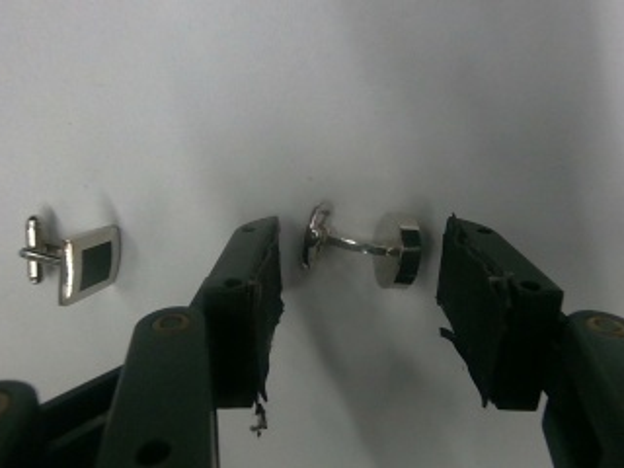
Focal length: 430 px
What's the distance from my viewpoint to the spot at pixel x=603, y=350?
6.0 cm
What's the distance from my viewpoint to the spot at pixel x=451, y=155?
10.6 cm
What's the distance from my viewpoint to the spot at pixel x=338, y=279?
11.5 cm
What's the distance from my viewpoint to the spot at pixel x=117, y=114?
10.0 cm
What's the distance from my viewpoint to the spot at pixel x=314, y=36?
9.7 cm
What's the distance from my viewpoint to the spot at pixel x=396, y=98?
10.2 cm
